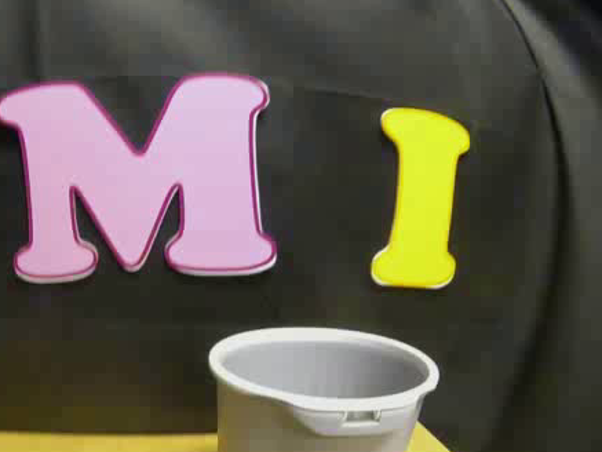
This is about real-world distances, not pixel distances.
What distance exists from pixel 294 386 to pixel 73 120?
19.07 inches

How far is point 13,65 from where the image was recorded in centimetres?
50.9

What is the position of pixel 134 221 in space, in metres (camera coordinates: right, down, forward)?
(-0.224, -0.010, 0.572)

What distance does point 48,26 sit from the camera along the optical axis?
0.52m

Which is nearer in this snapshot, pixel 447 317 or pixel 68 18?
pixel 68 18

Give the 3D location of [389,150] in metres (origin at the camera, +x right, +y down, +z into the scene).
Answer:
(0.149, -0.135, 0.684)

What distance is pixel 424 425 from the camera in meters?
0.76

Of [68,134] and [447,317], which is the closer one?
[68,134]

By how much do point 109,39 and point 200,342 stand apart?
52.5 cm

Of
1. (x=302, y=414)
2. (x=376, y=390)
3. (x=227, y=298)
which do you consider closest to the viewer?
(x=302, y=414)

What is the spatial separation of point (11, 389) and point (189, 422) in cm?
30.5

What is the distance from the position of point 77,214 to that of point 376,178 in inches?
17.57

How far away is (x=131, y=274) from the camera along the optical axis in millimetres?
577

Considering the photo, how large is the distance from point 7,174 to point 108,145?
5.95 inches

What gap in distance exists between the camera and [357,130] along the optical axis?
2.197 feet

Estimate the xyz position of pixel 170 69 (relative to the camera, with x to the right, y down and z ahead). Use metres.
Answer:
(-0.153, -0.256, 0.580)

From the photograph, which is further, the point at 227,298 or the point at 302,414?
the point at 227,298

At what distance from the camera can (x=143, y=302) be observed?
0.59 meters

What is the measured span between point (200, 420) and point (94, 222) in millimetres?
397

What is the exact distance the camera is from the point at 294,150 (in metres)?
0.64

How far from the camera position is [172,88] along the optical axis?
58.1 cm

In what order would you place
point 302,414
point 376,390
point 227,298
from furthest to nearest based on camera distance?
point 227,298 > point 376,390 > point 302,414

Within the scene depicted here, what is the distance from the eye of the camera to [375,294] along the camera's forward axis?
69.2 centimetres
